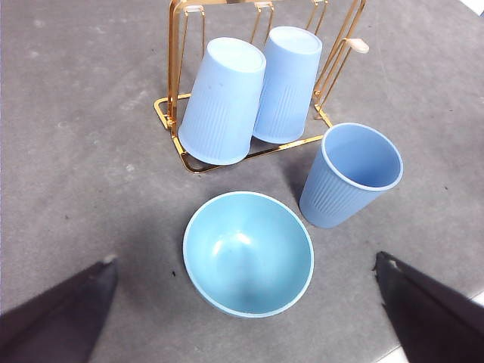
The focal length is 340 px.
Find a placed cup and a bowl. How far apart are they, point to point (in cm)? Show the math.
Placed cup: at (357, 165), depth ≈ 38.9 cm
Bowl: at (249, 256), depth ≈ 35.7 cm
Offset in the image plane ≈ 15.5 cm
Depth offset = 38.9 - 35.7 = 3.2 cm
Straight-line distance = √(offset in the image plane² + depth offset²) = √(15.5² + 3.2²) = 15.8 cm
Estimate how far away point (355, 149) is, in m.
0.379
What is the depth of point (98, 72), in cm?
47.2
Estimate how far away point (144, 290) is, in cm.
32.5
